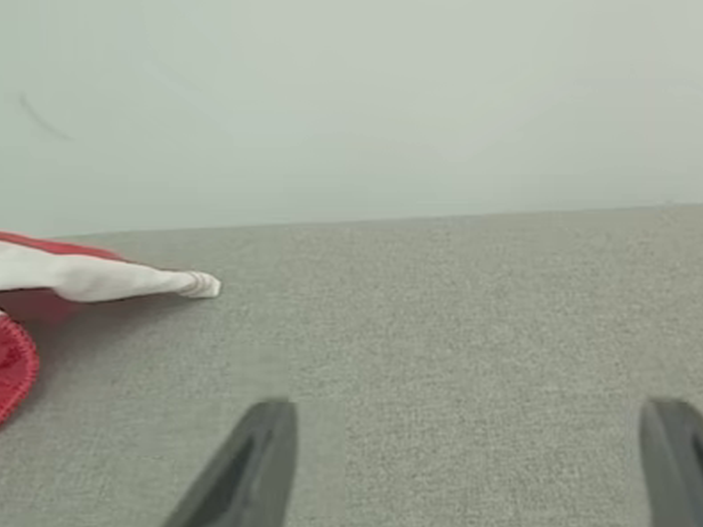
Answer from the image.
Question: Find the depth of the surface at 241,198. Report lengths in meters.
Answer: roughly 0.648 m

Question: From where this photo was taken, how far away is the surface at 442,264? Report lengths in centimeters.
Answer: roughly 40.8 cm

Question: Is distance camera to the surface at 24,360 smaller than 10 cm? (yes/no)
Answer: no

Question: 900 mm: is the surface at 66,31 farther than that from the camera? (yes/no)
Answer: no

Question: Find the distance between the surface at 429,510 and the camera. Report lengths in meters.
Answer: roughly 0.266 m

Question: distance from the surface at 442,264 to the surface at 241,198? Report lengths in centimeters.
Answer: roughly 27.3 cm

